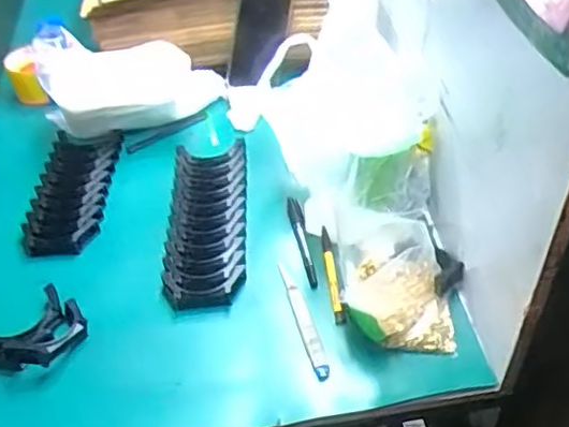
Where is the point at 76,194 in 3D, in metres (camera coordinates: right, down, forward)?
(-0.249, -0.022, 0.791)

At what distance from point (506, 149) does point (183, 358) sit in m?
0.372

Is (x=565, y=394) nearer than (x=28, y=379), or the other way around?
(x=28, y=379)

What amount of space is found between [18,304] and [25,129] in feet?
1.795

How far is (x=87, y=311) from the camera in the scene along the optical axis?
0.695 meters

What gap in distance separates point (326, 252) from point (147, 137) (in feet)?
1.078

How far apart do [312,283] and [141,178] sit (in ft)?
0.935

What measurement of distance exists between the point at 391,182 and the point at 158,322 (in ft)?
0.942

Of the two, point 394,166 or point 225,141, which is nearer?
point 394,166

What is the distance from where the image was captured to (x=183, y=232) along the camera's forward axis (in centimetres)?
75.9

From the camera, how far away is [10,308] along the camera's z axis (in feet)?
2.281

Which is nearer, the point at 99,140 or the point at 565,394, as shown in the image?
the point at 99,140

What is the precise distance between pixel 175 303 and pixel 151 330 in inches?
1.58

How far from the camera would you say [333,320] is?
693 mm

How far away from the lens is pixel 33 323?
2.236 ft

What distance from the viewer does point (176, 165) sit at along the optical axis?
33.46 inches

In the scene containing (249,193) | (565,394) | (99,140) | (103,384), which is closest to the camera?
(103,384)

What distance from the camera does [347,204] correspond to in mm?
693

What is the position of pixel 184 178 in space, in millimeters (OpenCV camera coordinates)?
(-126, -44, 827)

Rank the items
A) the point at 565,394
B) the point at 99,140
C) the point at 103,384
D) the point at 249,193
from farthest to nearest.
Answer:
the point at 565,394 > the point at 99,140 > the point at 249,193 > the point at 103,384

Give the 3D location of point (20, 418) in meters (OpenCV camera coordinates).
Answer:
(-0.247, 0.193, 0.613)

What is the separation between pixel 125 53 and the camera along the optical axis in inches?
35.19

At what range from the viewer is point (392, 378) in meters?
0.638
